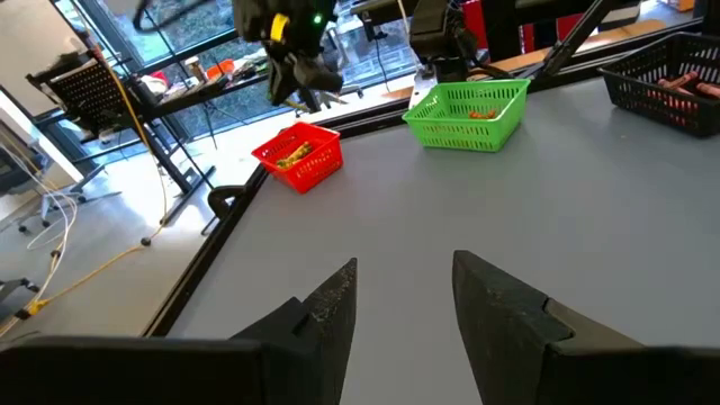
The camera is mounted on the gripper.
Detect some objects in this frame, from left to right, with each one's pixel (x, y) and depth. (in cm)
black desk: [177, 104]; 204.1 cm
orange object: [227, 66]; 210.9 cm
yellow object: [280, 21]; 40.5 cm
yellow object: [305, 149]; 68.0 cm
red plastic basket: [325, 158]; 58.6 cm
reddish brown object: [528, 30]; 92.2 cm
black plastic basket: [631, 80]; 42.4 cm
reddish brown object: [681, 81]; 43.9 cm

